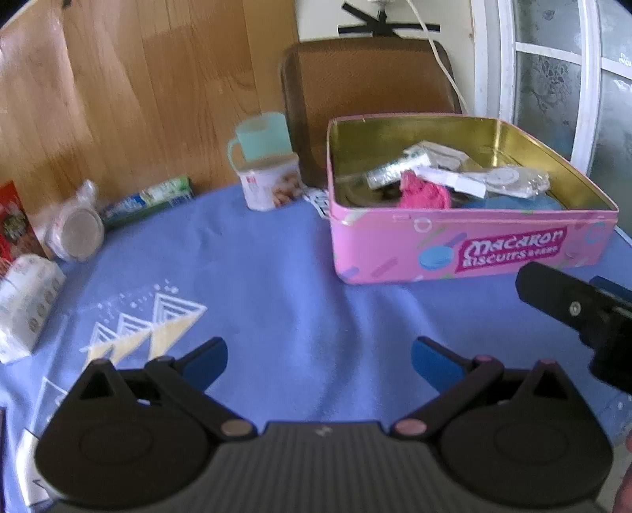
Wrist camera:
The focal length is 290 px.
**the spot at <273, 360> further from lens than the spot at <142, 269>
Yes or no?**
no

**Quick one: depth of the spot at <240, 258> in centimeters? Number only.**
28.5

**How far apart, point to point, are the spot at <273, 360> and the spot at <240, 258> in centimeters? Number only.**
13.0

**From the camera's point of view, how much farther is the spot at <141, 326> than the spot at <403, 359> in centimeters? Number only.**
5.0

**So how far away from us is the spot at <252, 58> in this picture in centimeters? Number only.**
38.8

